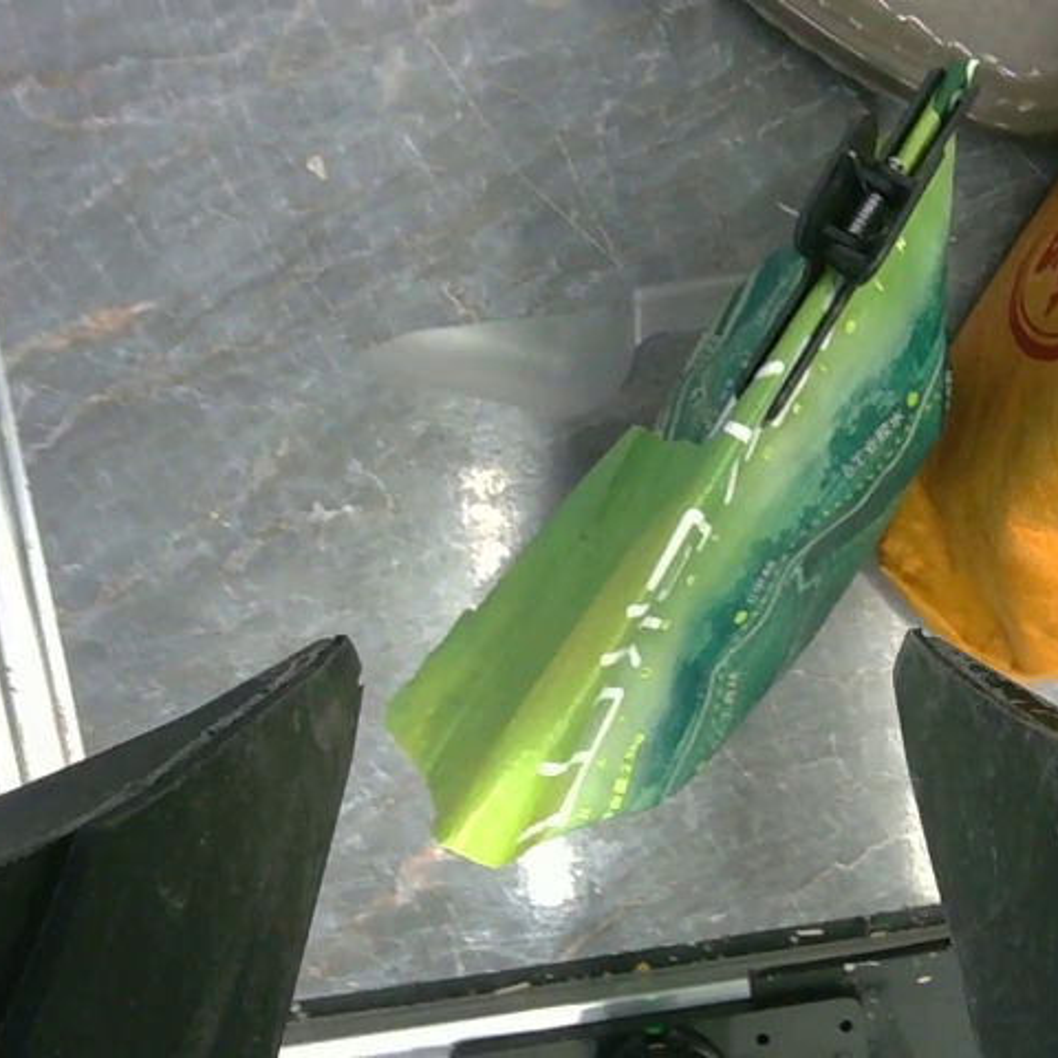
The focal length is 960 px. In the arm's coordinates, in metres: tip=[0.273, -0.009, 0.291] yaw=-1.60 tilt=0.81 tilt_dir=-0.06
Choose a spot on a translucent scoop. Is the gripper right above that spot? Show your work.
Translucent scoop: pixel (543, 364)
Spot straight below the gripper: (618, 589)
Offset right in the image ~ -0.029 m
Offset up in the image ~ 0.074 m
Image right, in the arm's axes = (cos(yaw), sin(yaw)) = (cos(-1.60), sin(-1.60)) = (-0.029, -1.000)
Image up, in the arm's axes = (-sin(yaw), cos(yaw)) = (1.000, -0.029)
Move = offset right * image right + offset up * image up = -0.029 * (-0.029, -1.000) + 0.074 * (1.000, -0.029) = (0.075, 0.027) m
Goal = tip + move = (0.273, -0.009) + (0.075, 0.027) = (0.348, 0.018) m
Distance to move = sqrt(0.075**2 + 0.027**2) = 0.080 m
Lined up (within 0.02 m)? 0.080 >= 0.02, so no
